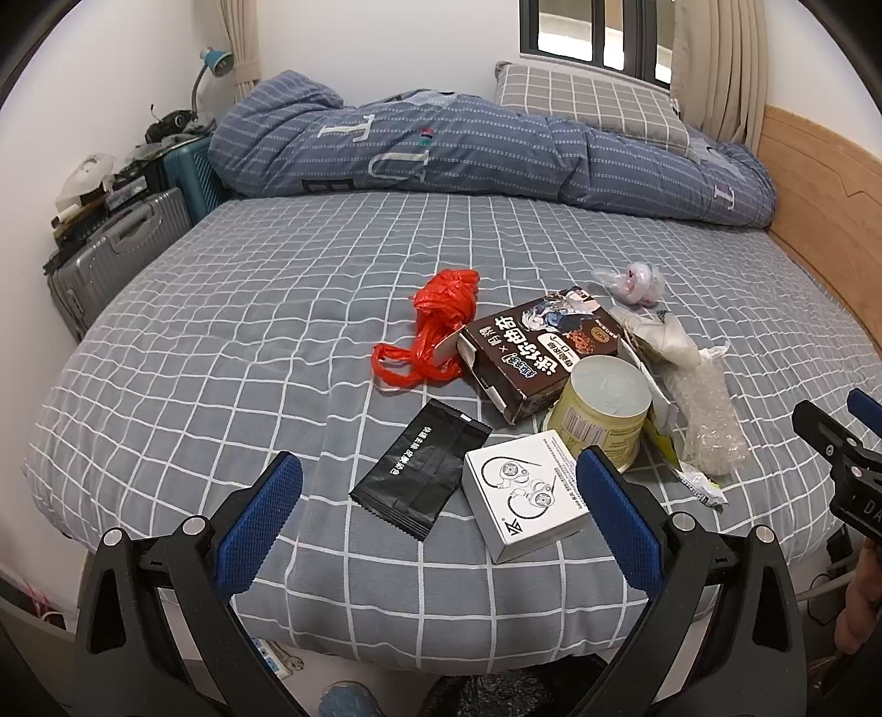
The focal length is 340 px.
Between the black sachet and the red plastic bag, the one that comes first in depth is the black sachet.
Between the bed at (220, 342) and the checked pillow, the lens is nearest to the bed.
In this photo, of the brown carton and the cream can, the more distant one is the brown carton.
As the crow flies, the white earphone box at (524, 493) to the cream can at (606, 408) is 78 millimeters.
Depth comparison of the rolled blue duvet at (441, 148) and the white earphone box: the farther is the rolled blue duvet.
